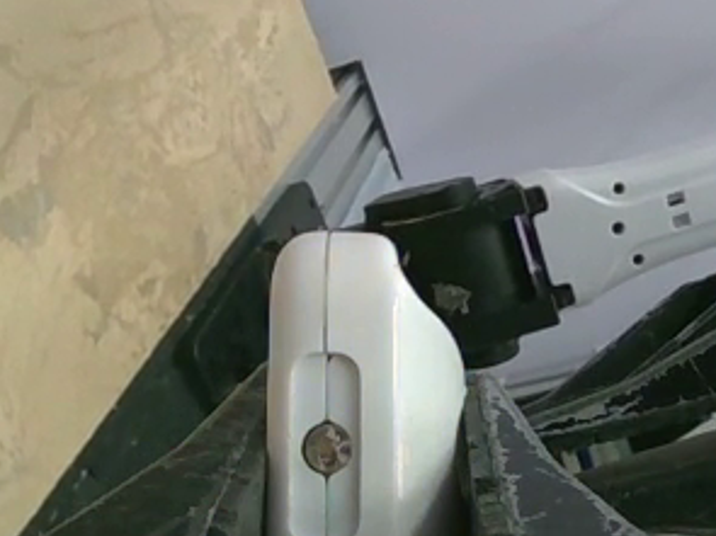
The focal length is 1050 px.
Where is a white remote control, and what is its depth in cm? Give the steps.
Location: (362, 428)
Endpoints: (268, 463), (455, 463)
Apparent span = 455 - 268 = 187 px
Physical span ≈ 1.9 cm
Distance = focal length × physical span / apparent span = 1050 × 1.9 / 187 = 10.7 cm
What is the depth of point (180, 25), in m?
0.53
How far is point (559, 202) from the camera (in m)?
0.48
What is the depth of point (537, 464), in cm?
10.4
